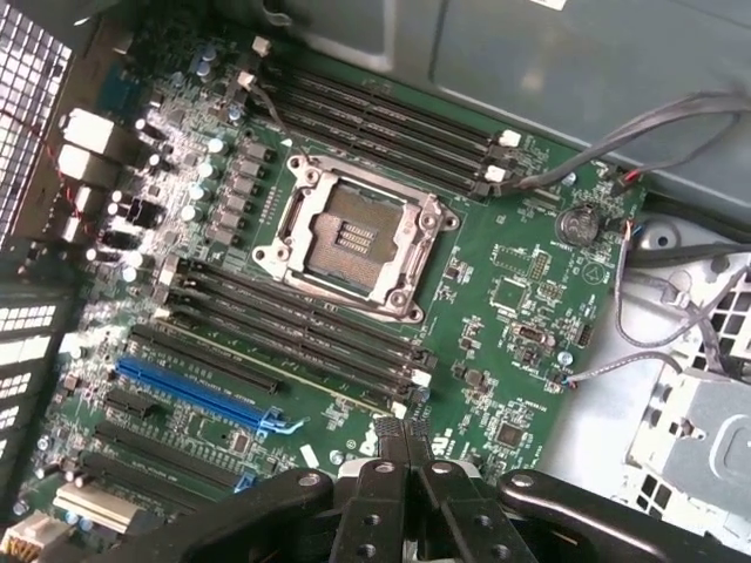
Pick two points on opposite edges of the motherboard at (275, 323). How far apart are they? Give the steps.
True size ≈ 28.0 cm
Edge pixels: (87, 257), (554, 421)
Size in pixels = √((554 - 87)² + (421 - 257)²) = 495 px
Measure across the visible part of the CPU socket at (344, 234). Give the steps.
True size ≈ 8.4 cm
Edge pixels: (284, 213), (424, 264)
Size in pixels = √((424 - 284)² + (264 - 213)²) = 149 px
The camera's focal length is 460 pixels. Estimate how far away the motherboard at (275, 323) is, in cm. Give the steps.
Depth = focal length · true size / size in pixels = 460 · 28.0 / 495 = 26.0 cm
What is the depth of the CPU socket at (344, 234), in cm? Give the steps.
Depth = focal length · true size / size in pixels = 460 · 8.4 / 149 = 25.9 cm
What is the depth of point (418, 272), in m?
0.258
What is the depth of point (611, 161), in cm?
25.4
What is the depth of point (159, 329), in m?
0.269
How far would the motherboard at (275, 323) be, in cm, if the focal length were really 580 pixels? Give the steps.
Depth = focal length · true size / size in pixels = 580 · 28.0 / 495 = 32.8 cm
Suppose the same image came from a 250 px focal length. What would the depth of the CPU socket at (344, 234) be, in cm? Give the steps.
Depth = focal length · true size / size in pixels = 250 · 8.4 / 149 = 14.1 cm
